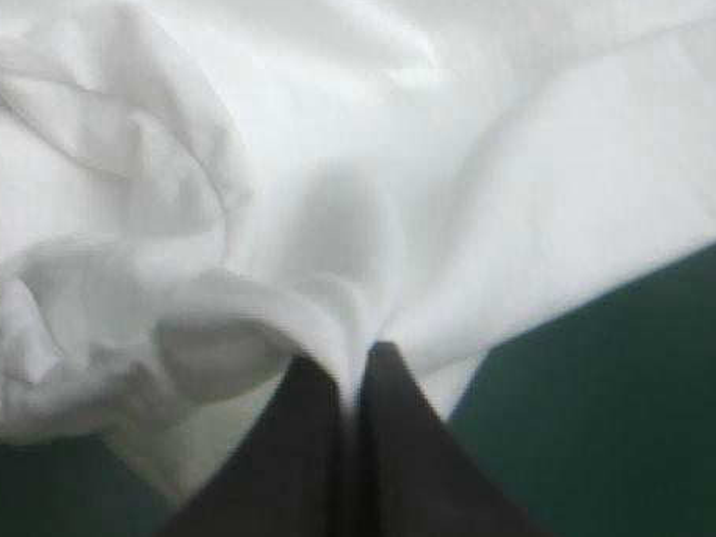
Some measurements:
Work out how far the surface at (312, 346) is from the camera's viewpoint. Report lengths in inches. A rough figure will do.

approximately 4 inches

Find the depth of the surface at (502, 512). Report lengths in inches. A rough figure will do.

approximately 3 inches

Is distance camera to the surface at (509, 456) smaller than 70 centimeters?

yes

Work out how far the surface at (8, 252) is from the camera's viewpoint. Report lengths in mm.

approximately 229 millimeters

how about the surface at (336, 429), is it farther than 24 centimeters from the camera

no

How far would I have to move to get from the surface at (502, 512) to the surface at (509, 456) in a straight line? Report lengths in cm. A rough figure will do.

approximately 26 centimeters

